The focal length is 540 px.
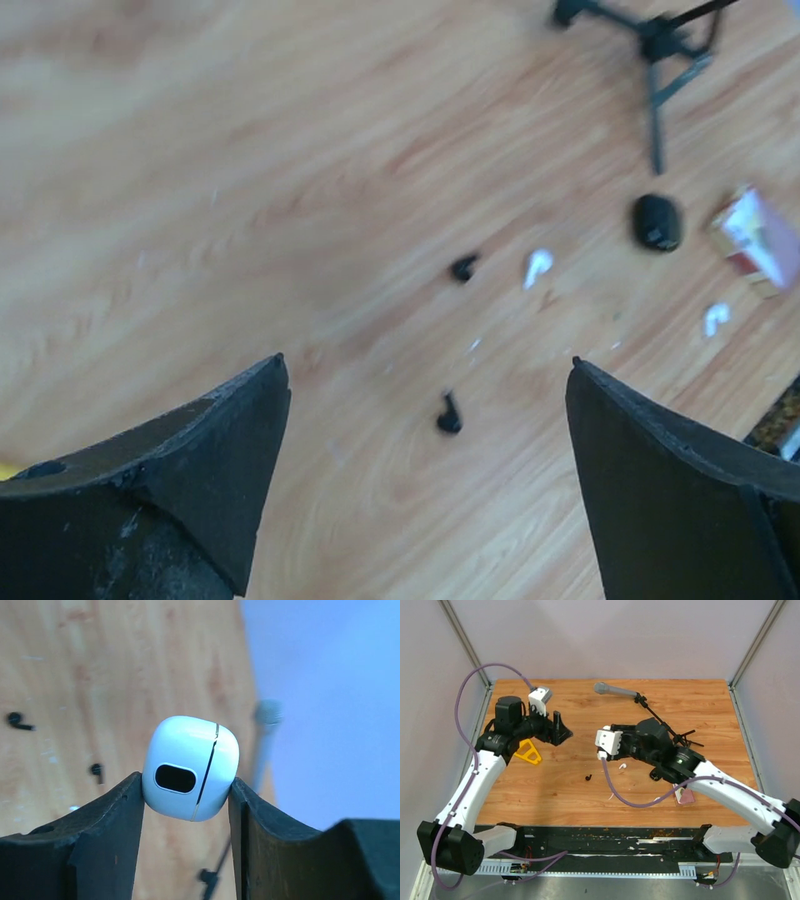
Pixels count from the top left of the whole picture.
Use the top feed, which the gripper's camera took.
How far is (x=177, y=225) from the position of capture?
0.39 m

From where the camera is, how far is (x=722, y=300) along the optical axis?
482 millimetres

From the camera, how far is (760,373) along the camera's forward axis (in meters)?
0.47

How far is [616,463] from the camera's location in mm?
107

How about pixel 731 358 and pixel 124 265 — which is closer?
pixel 124 265

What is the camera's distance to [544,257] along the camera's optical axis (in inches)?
17.28

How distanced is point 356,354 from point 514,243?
0.16 m

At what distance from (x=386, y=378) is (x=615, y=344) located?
0.652 ft

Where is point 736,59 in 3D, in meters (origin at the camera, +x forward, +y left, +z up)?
(0.562, -0.366, 0.261)

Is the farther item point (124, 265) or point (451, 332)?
point (451, 332)

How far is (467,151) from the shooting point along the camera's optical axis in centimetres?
45.4

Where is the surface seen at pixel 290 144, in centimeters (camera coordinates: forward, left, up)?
(41.9, 8.3, 11.9)

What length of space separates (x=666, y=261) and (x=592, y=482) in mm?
414

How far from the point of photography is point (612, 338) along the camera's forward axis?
1.461 feet

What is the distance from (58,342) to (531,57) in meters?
0.45

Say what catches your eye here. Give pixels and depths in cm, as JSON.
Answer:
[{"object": "white earbud", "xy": [539, 266], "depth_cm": 43.8}, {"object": "black earbud", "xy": [449, 412], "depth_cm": 39.4}, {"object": "pink box", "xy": [756, 238], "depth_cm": 48.2}]

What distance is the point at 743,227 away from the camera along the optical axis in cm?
48.2

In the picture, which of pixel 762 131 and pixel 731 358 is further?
pixel 762 131
